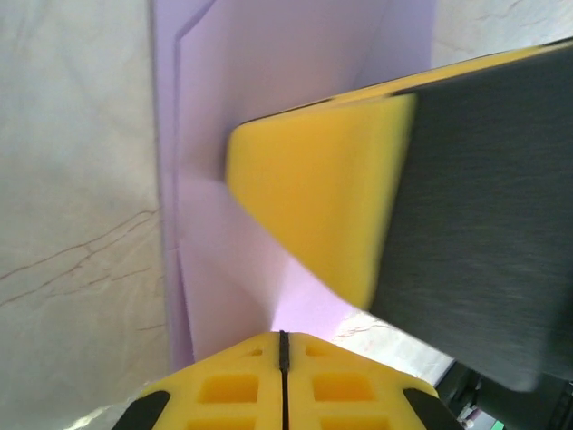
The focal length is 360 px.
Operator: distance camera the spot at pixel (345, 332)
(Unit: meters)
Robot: 0.144m
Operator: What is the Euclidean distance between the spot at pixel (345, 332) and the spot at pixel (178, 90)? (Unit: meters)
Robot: 0.114m
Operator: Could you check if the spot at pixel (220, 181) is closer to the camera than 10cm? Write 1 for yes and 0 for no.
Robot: 1
